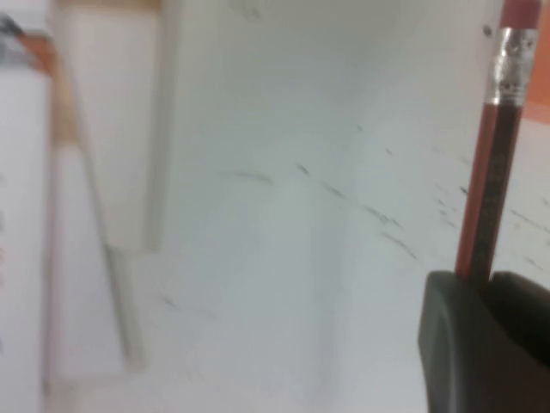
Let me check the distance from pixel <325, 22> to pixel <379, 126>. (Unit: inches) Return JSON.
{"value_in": 2.1}
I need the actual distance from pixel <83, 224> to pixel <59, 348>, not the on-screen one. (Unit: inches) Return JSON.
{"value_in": 2.4}
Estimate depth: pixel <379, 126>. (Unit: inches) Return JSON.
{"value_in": 9.4}
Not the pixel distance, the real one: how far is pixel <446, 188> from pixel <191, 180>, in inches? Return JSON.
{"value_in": 4.7}
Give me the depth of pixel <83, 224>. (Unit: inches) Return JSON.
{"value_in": 9.6}
